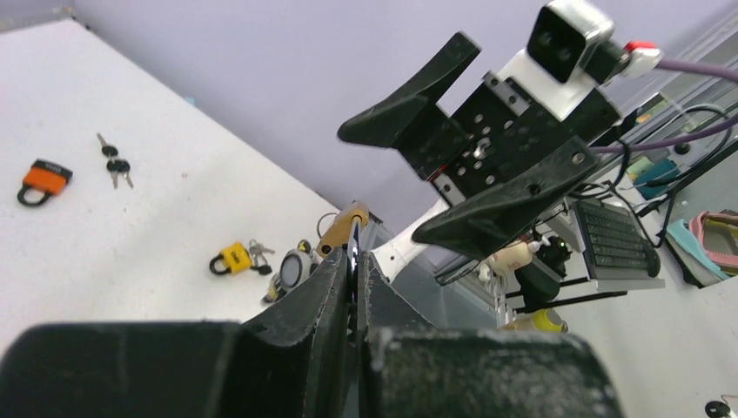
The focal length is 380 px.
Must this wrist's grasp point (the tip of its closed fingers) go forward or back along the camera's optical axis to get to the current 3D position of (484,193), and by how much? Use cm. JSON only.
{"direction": "forward", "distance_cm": 7.5}

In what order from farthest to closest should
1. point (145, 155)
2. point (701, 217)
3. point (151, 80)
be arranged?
point (701, 217)
point (151, 80)
point (145, 155)

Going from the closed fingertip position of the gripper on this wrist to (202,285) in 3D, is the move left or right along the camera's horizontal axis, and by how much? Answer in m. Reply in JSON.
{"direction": "left", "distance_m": 0.258}

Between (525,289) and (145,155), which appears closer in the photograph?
(145,155)

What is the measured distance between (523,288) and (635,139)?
115.7 cm

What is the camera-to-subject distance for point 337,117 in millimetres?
817

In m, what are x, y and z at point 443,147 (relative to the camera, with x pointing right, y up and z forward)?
(0.057, 0.049, 0.282)

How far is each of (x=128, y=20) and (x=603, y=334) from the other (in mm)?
2852

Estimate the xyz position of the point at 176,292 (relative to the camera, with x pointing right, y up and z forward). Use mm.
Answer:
(-290, -119, 569)

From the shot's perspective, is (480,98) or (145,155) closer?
(480,98)

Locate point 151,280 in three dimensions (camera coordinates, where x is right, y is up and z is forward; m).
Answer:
(-0.321, -0.100, 0.558)

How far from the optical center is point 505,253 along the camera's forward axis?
1.210 meters

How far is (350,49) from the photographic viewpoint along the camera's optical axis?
72.6 cm

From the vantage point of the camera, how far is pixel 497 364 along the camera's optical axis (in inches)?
1.24

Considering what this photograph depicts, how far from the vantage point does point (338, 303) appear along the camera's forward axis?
0.102 meters

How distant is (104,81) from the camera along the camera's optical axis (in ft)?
2.358

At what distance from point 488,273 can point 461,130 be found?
96.4 cm

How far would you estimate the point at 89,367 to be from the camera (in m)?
0.031

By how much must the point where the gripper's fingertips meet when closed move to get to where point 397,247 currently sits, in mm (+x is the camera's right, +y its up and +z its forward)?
(55, -39, 473)

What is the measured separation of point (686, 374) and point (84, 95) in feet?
8.728

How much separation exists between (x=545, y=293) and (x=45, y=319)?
1.664 m

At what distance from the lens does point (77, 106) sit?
2.140 ft

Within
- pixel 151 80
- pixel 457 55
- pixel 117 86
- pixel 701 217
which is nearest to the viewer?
pixel 457 55

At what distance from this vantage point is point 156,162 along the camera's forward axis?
0.681 metres

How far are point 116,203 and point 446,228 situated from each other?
0.583m

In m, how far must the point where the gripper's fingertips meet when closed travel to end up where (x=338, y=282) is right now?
0.040
